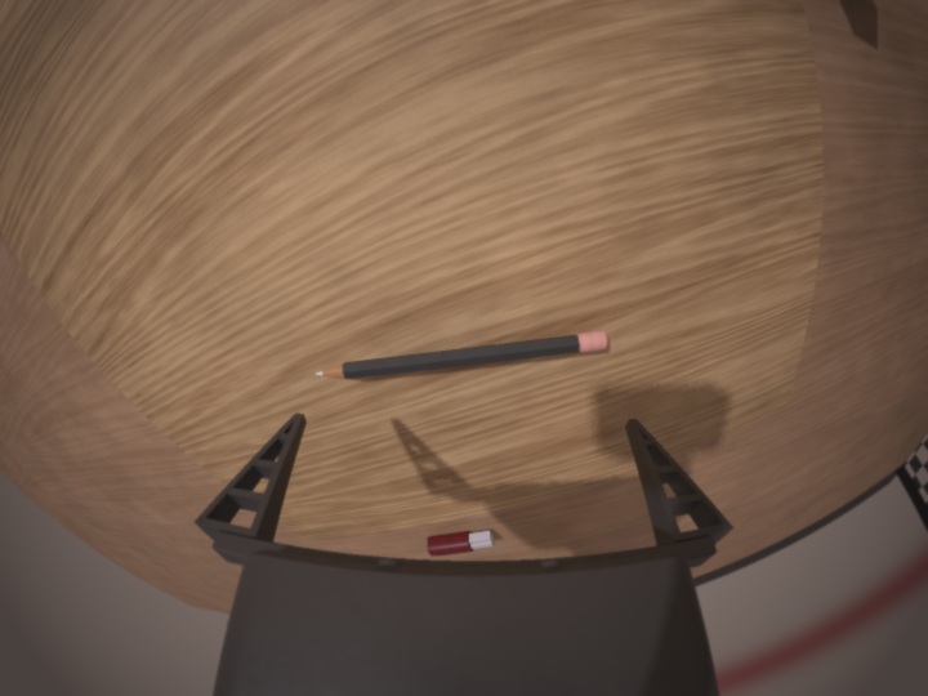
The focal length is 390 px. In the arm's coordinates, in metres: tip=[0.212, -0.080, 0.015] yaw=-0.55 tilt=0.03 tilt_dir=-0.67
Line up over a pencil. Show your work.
Pencil: pixel (469, 356)
Spot straight below the gripper: (464, 363)
Error right in the picture: about 0.002 m
Error up in the picture: about 0.003 m
Picture right, in the arm's axes = (cos(yaw), sin(yaw)) = (cos(-0.55), sin(-0.55)) = (0.853, -0.523)
Picture up, in the arm's axes = (-sin(yaw), cos(yaw)) = (0.523, 0.853)
Move = error right * picture right + error up * picture up = 0.002 * (0.853, -0.523) + 0.003 * (0.523, 0.853) = (0.003, 0.002) m
Target = tip + move = (0.212, -0.080) + (0.003, 0.002) = (0.215, -0.078) m
Distance to move = sqrt(0.003^2 + 0.002^2) = 0.004 m
Lined up before moving (within 0.02 m)? 0.004 < 0.02, so yes
